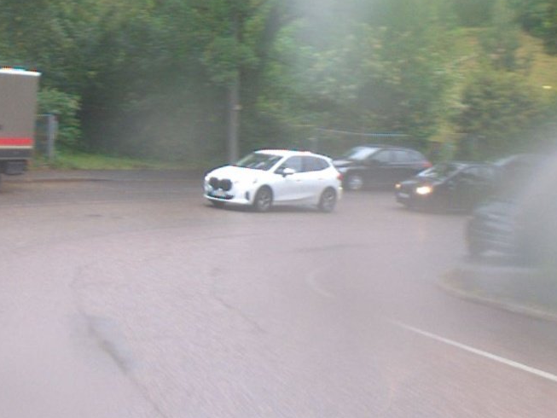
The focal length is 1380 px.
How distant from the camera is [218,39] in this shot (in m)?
43.5

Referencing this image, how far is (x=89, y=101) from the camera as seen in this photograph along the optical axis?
50.7m

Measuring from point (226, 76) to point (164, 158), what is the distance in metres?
5.79

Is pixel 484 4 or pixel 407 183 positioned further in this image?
pixel 484 4

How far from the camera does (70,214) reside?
30040 millimetres

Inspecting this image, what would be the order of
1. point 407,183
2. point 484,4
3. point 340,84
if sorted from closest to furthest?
point 407,183 < point 340,84 < point 484,4

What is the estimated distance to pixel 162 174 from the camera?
143 ft

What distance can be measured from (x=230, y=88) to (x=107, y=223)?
21392mm

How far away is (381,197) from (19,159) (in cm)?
1235

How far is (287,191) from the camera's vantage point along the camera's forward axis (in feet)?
124

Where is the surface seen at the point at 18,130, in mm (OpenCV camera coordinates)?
(-6721, -1924, 35511)

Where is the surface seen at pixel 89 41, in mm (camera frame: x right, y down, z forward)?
(-7084, -5959, 51228)

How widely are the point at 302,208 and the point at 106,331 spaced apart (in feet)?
84.0

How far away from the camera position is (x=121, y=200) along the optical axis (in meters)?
34.7

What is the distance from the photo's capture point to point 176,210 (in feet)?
110

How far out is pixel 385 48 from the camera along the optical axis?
179 feet

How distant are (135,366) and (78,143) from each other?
137ft

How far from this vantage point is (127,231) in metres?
26.4

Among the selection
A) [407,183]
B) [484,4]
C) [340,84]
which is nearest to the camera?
[407,183]

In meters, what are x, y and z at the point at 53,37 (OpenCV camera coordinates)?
(-8.18, -5.96, 49.73)

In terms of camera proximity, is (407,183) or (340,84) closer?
(407,183)

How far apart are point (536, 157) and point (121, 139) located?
50.4 feet
